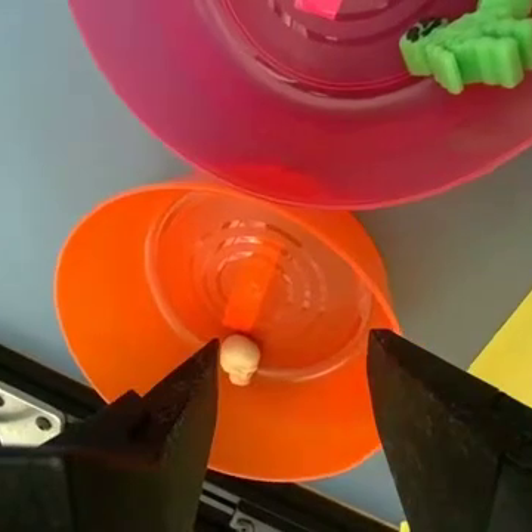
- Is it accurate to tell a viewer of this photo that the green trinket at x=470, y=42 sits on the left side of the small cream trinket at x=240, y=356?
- No
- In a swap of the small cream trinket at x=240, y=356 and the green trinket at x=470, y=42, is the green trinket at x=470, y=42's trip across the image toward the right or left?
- Left
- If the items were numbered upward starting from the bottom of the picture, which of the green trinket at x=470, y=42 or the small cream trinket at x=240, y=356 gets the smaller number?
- The small cream trinket
